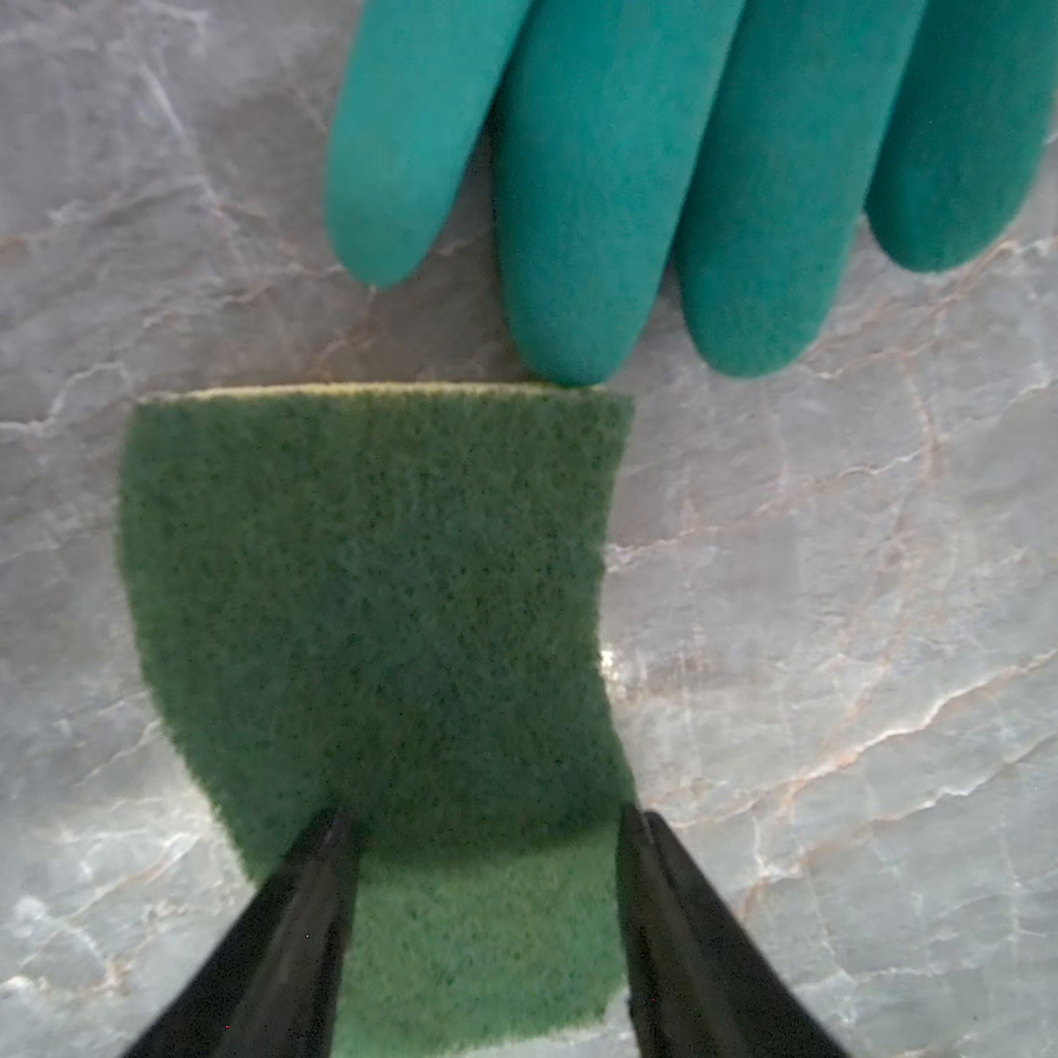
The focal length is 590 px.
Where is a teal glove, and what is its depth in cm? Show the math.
Pixel: (709, 126)
Endpoints: (327, 192), (1025, 192)
Span in the image = 1025 - 327 = 698 px
True span ≈ 9.1 cm
Depth = focal length * true span / span in the image = 590 * 9.1 / 698 = 7.7 cm
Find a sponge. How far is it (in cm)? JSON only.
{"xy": [362, 538], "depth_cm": 8.0}
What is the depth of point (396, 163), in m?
0.07
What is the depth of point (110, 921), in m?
0.12
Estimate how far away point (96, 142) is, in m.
0.08
